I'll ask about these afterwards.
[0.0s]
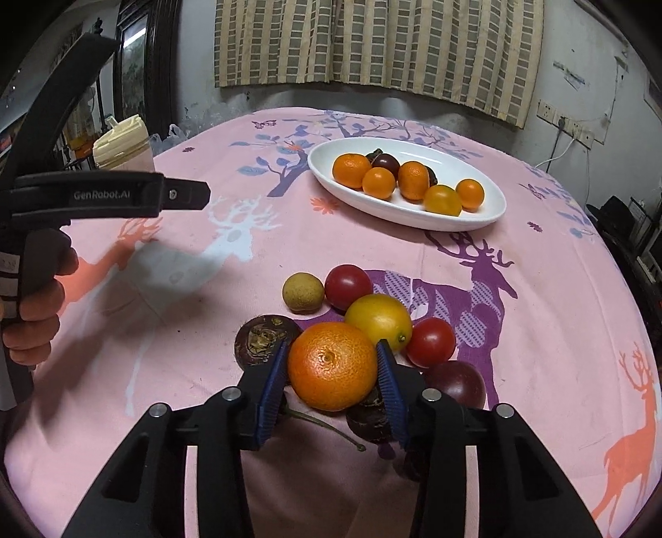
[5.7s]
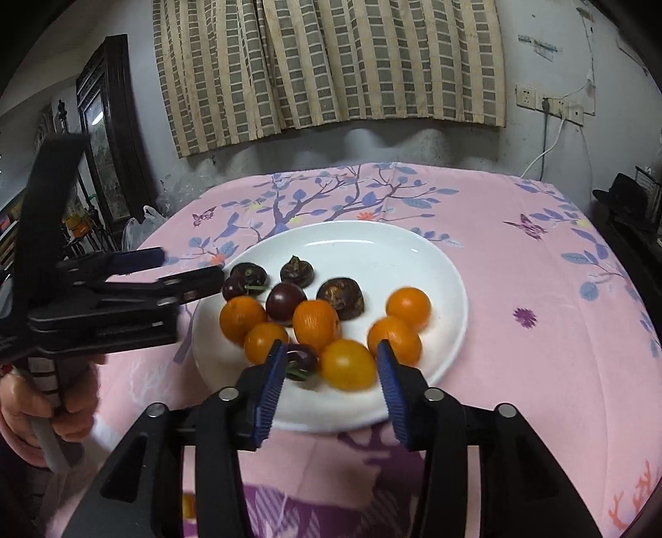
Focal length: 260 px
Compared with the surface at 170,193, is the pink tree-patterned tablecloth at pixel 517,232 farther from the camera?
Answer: No.
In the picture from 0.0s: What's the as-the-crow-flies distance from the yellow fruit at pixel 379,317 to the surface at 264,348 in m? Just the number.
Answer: 0.061
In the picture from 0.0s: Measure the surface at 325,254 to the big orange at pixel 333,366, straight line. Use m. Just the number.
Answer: 0.119
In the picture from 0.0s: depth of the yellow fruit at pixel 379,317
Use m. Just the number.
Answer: 0.129
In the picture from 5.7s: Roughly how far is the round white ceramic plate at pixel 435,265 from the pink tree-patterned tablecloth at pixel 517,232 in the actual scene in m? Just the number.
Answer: 0.185
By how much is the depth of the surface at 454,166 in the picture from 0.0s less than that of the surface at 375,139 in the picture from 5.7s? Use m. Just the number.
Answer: 0.518
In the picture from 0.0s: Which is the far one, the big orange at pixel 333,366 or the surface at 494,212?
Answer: surface at 494,212
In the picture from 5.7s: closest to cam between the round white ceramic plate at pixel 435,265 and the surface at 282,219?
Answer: round white ceramic plate at pixel 435,265
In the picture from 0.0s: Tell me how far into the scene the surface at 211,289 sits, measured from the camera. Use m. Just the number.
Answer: 0.177
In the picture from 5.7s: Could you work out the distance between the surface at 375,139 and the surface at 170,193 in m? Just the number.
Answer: 1.125
